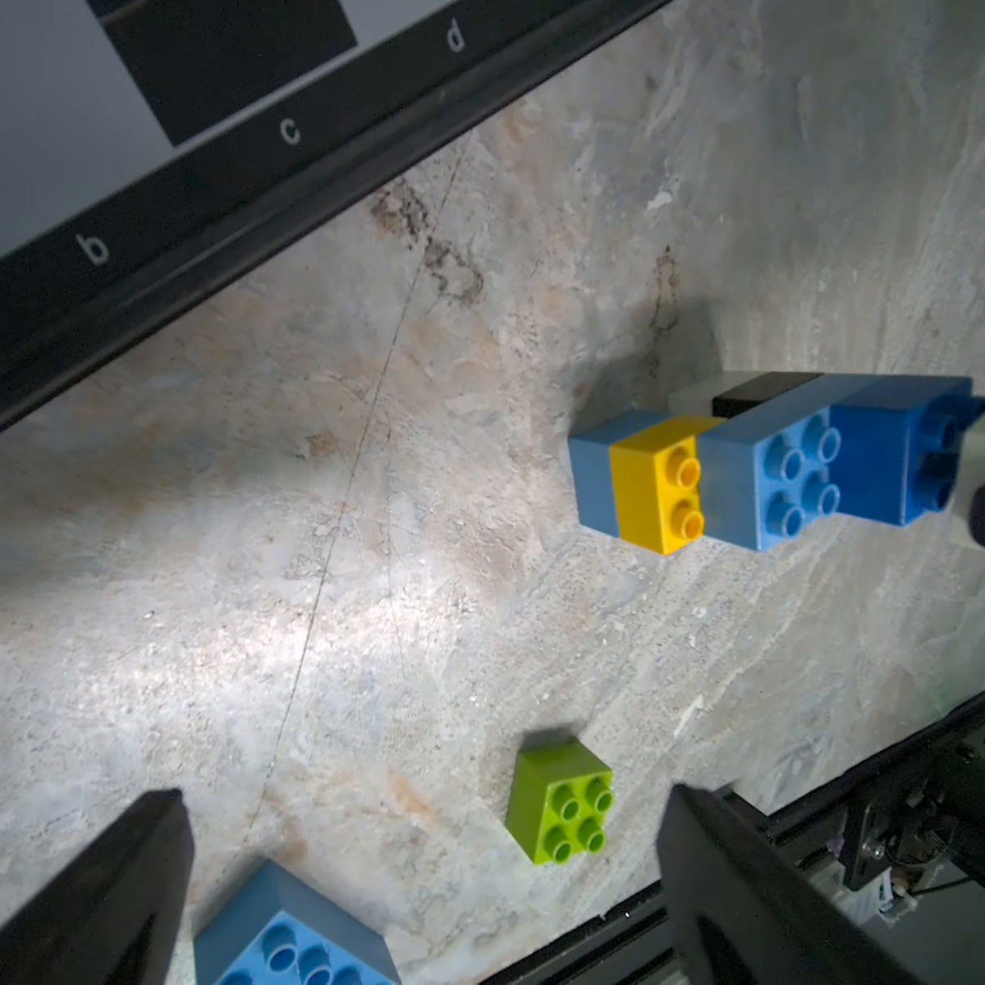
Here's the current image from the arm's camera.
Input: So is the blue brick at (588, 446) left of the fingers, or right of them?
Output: That's right.
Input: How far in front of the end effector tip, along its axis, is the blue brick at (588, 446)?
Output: Around 0.110 meters forward.
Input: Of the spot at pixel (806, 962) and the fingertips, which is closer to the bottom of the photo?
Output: The spot at pixel (806, 962) is nearer the bottom of the photo than the fingertips.
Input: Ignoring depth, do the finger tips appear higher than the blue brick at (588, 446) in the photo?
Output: No.
